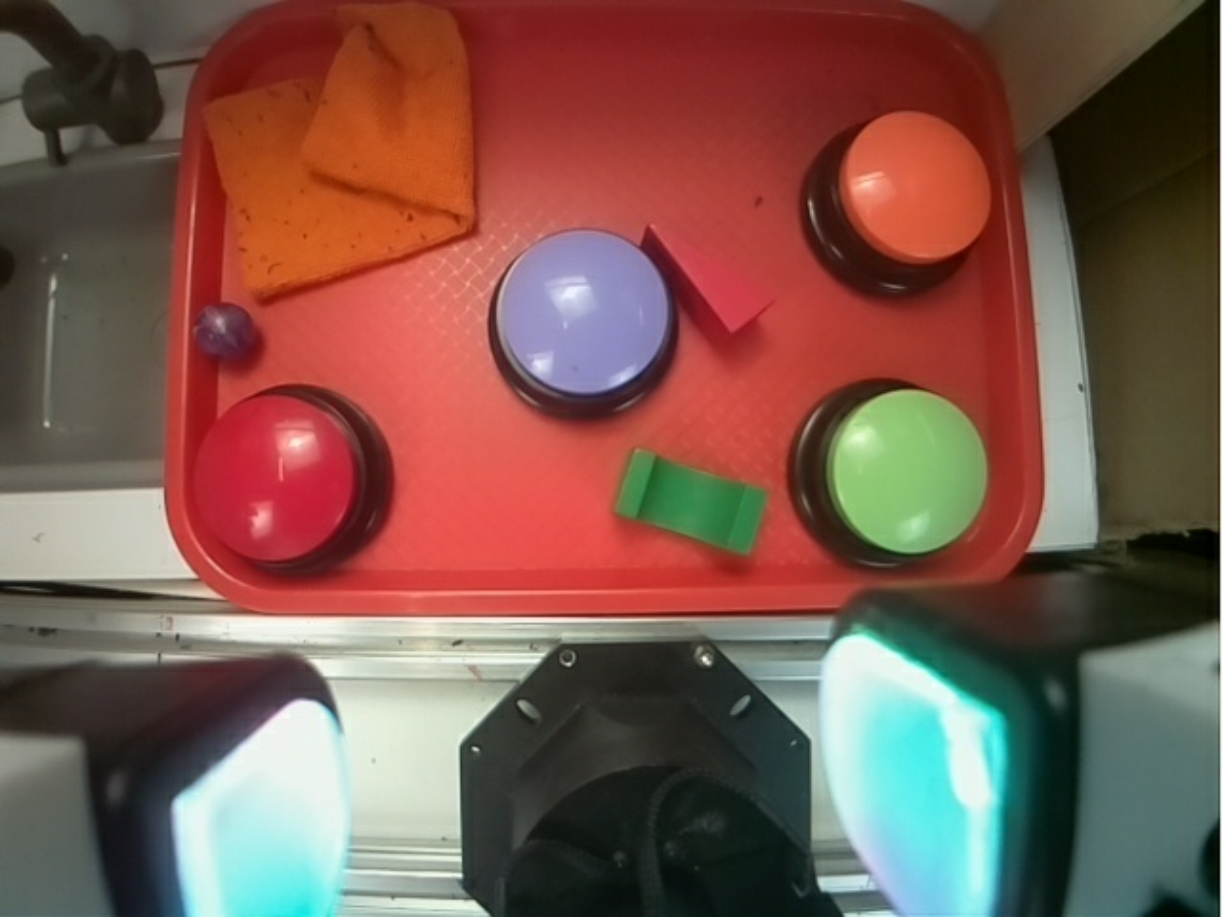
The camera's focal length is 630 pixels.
In reality, the ball is 2.6 cm wide.
The distance from the camera to the ball is 27.5 cm.
